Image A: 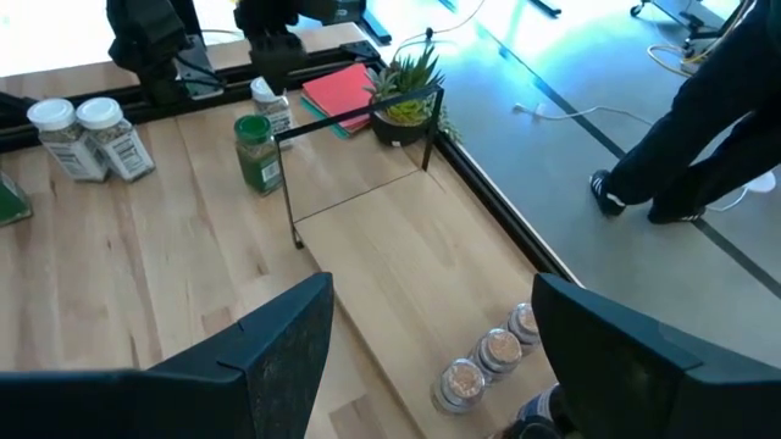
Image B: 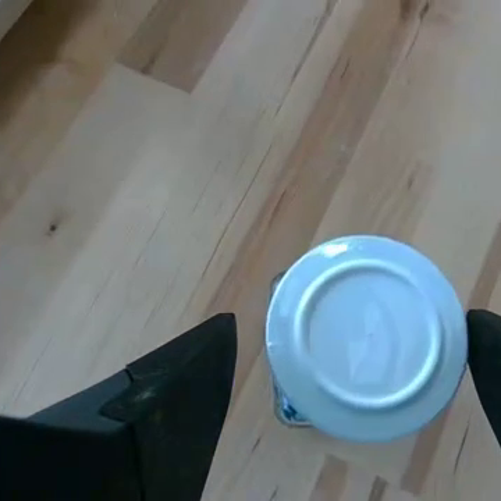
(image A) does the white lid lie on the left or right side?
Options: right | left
left
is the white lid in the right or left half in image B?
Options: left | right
right
